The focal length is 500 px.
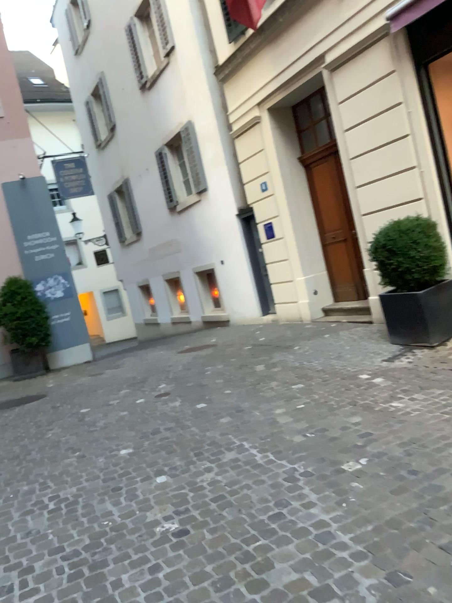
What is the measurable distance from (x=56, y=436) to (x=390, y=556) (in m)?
3.42

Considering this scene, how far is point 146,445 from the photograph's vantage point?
3.91m

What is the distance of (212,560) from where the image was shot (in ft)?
7.39

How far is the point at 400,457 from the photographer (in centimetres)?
299

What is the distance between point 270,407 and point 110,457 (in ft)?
4.61

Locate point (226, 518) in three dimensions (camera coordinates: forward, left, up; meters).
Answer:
(2.59, -0.01, -1.15)

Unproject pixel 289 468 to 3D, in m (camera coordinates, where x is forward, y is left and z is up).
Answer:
(3.06, -0.39, -1.05)

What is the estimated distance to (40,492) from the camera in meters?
3.35

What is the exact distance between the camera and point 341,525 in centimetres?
236

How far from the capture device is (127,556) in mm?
2420

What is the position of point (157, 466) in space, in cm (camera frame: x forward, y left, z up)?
(343, 46, -116)

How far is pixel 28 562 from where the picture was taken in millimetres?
2494

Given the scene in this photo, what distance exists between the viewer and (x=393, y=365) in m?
4.97

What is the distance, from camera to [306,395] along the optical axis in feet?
14.9

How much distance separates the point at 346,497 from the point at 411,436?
0.89 m
